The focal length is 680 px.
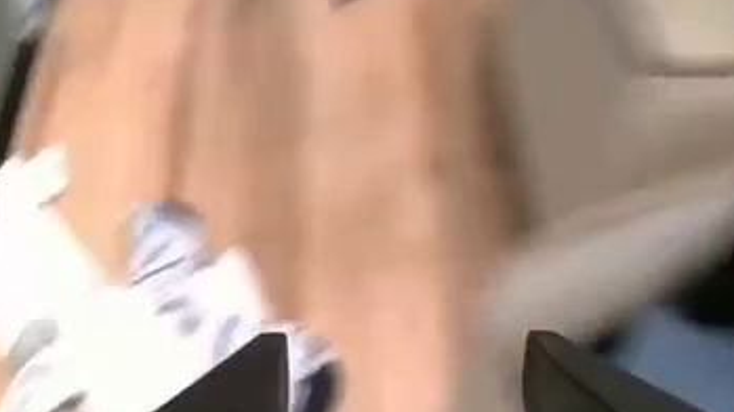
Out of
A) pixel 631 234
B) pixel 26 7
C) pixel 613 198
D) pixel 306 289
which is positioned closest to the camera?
pixel 631 234

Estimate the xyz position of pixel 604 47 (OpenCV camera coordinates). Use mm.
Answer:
(106, -71, 316)

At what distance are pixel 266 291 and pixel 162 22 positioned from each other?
0.29 m

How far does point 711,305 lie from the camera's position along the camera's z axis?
0.855 feet

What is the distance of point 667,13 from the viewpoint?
577 millimetres

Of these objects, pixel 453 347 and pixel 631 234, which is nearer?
pixel 631 234

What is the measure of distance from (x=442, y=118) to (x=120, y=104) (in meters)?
0.26

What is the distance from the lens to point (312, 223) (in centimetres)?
47.6

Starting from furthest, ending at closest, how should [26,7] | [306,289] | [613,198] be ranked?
[26,7]
[306,289]
[613,198]

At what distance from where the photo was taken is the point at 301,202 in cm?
48.7

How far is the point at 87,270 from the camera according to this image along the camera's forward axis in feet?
1.49

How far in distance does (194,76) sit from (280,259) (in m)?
0.19

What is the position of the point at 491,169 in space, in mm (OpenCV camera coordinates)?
(89, -26, 499)

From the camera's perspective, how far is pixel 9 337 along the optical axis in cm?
42.4

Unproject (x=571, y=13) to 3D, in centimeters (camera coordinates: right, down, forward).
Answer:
(10.4, -9.8, 36.1)

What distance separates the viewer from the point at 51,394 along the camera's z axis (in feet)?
1.27

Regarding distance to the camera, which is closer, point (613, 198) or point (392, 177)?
point (613, 198)

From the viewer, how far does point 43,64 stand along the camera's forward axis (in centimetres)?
57.7

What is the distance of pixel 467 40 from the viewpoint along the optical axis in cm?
57.5

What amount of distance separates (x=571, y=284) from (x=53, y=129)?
0.44 metres

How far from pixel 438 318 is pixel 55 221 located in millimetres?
280

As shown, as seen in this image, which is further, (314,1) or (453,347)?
(314,1)

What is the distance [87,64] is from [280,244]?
0.833 ft
